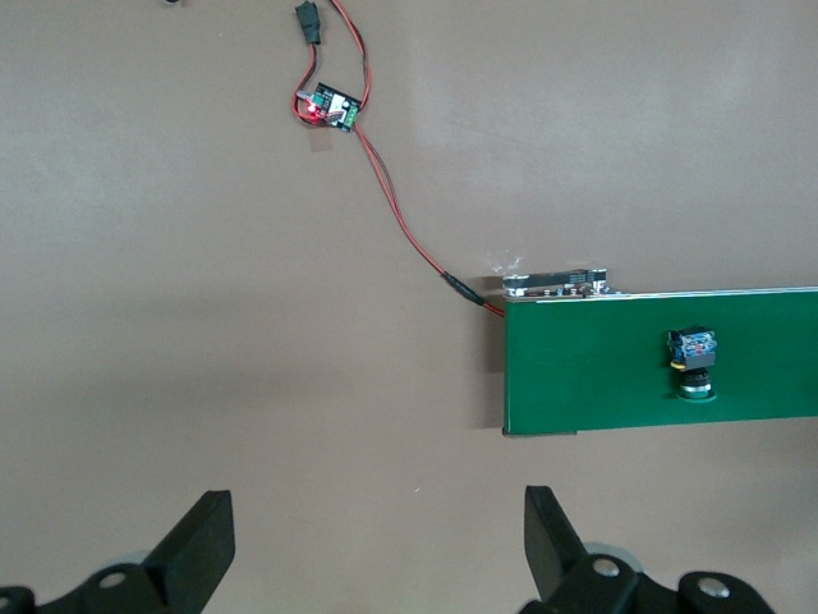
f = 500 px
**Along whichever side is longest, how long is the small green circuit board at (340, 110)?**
5 cm

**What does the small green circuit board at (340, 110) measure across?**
3 cm

